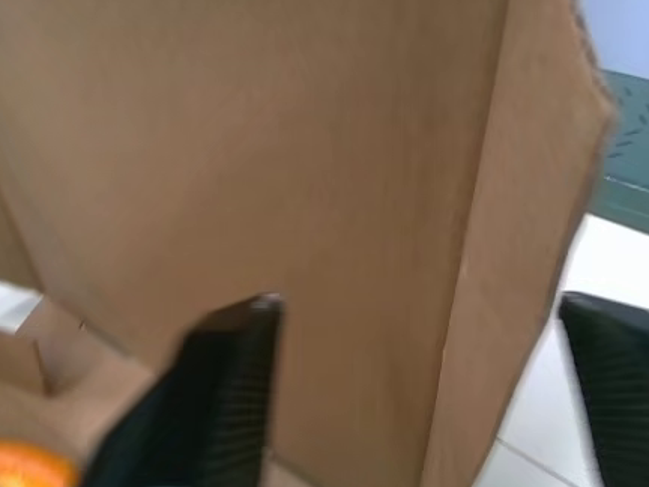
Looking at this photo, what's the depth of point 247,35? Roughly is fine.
~11 cm
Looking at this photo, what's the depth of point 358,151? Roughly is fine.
~11 cm
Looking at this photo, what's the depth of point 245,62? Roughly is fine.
~12 cm
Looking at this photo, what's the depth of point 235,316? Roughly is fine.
~9 cm
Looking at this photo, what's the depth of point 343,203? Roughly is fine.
~12 cm
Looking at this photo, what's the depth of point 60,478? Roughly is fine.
~23 cm
